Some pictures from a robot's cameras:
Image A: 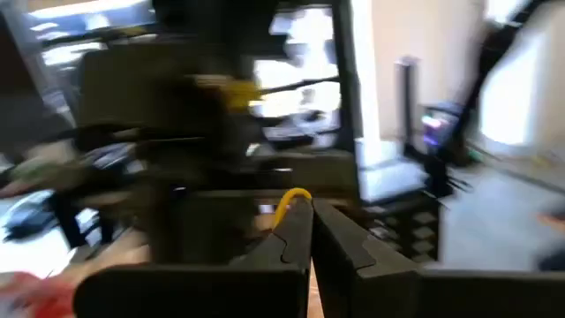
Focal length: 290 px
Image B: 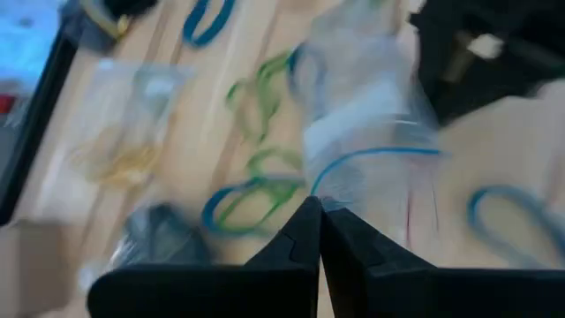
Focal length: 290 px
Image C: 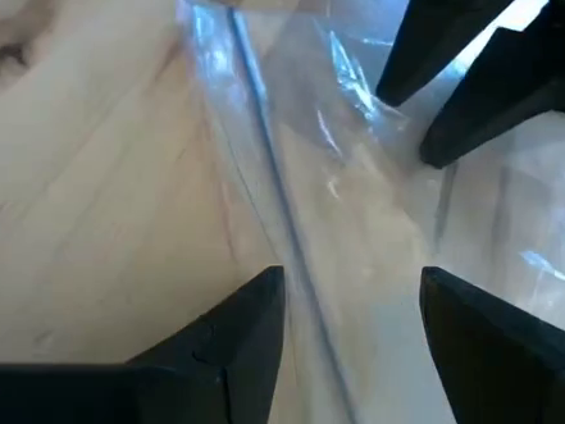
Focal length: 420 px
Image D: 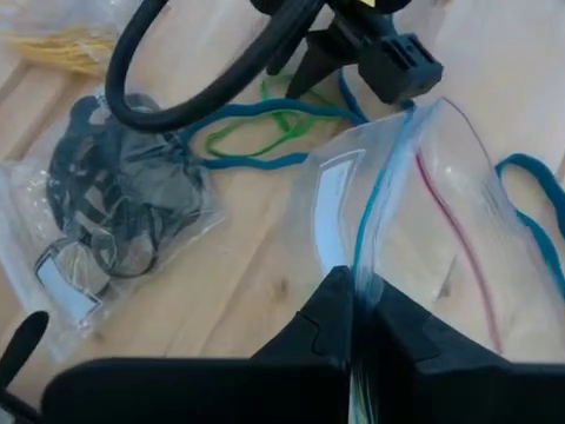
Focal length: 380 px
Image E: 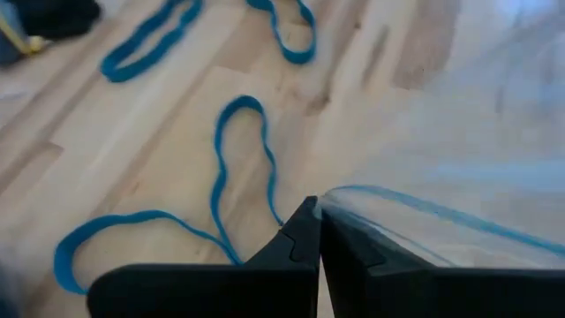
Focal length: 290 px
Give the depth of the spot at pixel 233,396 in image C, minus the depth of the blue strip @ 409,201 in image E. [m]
-0.15 meters
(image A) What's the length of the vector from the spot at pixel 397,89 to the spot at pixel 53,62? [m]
approximately 2.75 meters
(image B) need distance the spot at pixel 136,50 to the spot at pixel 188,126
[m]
approximately 0.15 meters
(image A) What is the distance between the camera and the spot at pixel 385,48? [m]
approximately 2.36 meters
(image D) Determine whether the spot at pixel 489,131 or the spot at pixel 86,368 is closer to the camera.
the spot at pixel 86,368
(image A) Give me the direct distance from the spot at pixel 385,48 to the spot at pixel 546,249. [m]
approximately 1.76 meters
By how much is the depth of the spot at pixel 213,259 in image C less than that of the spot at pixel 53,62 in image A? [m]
2.04 meters
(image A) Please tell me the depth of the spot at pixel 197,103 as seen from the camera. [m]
approximately 0.13 meters
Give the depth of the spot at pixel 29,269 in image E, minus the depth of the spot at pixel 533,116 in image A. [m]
-1.84 meters
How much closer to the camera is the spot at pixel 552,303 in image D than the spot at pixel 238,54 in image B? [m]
0.06 meters
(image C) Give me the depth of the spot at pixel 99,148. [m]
approximately 0.10 meters
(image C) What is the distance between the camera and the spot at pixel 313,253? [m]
approximately 0.12 meters
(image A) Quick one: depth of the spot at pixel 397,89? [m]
approximately 2.45 meters
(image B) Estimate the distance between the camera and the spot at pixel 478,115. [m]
approximately 0.23 meters
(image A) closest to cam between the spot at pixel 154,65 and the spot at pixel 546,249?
the spot at pixel 154,65
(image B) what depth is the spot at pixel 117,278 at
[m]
approximately 0.04 meters
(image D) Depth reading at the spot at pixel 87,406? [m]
approximately 0.04 meters
